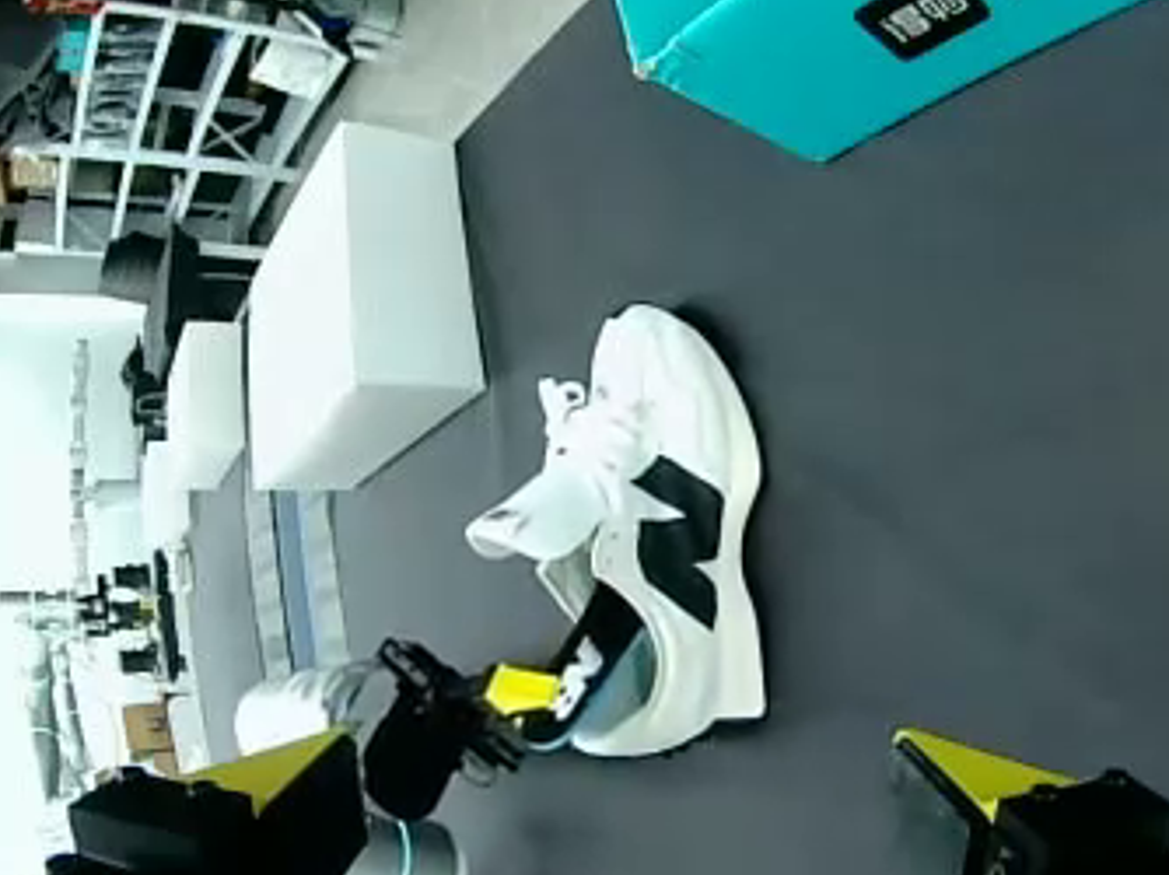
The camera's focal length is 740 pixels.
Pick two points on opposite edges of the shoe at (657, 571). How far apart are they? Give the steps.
True size ≈ 24.4 cm
Edge pixels: (562, 384), (732, 718)
Size in the image = √((732 - 562)² + (718 - 384)²) = 375 px
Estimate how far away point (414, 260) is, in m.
0.680
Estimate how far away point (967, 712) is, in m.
0.356
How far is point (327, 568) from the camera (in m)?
1.066
